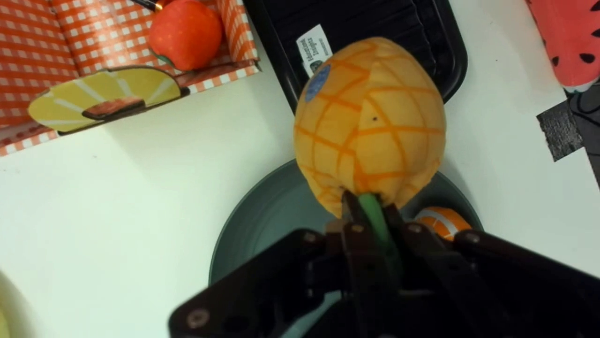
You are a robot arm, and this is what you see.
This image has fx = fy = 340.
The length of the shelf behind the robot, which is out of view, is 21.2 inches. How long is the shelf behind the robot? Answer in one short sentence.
The shelf behind the robot is 21.2 inches long.
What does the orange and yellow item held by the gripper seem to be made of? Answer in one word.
Fabric
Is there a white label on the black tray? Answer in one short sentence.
Yes, the black tray has a white label on it.
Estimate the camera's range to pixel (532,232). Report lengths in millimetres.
338mm.
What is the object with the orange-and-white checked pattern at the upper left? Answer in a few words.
An open checkered box
